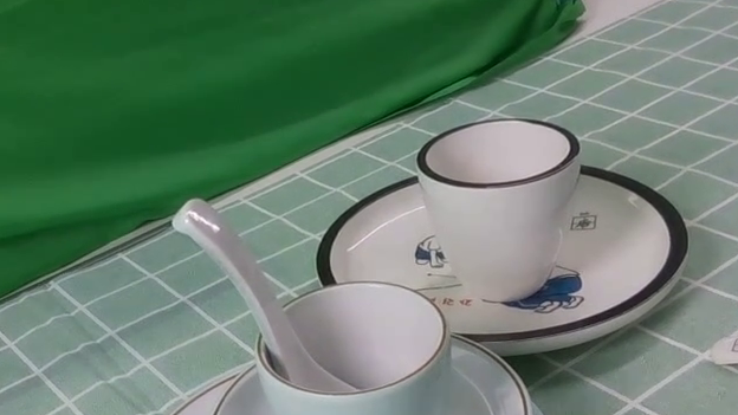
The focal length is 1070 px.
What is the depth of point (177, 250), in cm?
67.5
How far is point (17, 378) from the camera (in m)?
0.581
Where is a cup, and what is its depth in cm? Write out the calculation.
Position in the image: (498, 167)
Endpoints: (498, 120), (498, 300)
Size in the image = 300 − 120 = 180 px
Real size ≈ 9.4 cm
Depth = focal length × real size ÷ size in the image = 1070 × 9.4 ÷ 180 = 55.9 cm
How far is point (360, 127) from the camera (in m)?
0.780
